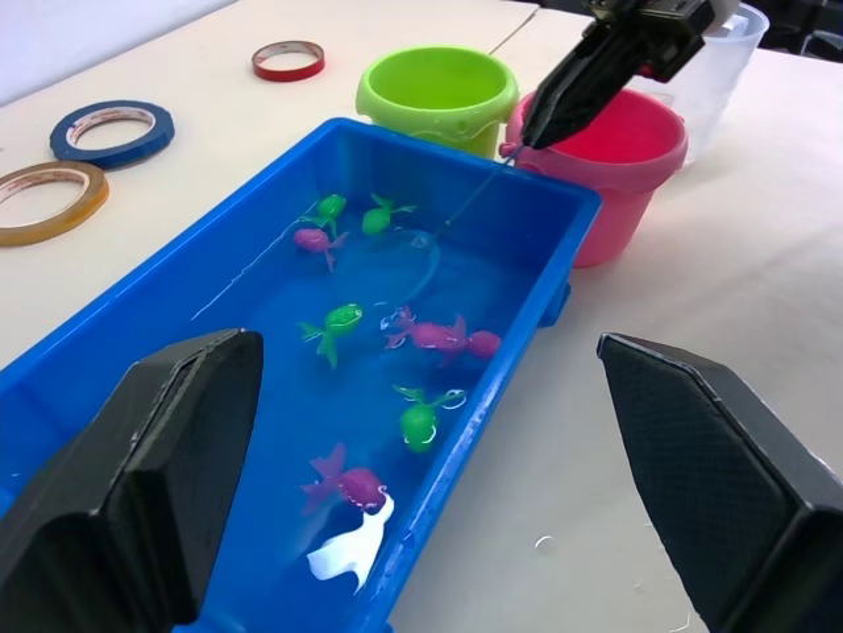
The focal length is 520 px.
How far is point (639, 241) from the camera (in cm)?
35.3
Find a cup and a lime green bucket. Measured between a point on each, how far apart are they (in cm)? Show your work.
Cup: pixel (723, 66), depth: about 37.5 cm
Lime green bucket: pixel (440, 85), depth: about 37.0 cm
Gap in the image plane: about 21.0 cm
Depth gap = 37.5 - 37.0 = 0.5 cm
Straight-line distance = sqrt(gap in the image plane^2 + depth gap^2) = sqrt(21.0^2 + 0.5^2) = 21.0 cm
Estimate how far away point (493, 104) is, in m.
0.302
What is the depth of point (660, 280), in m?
0.331
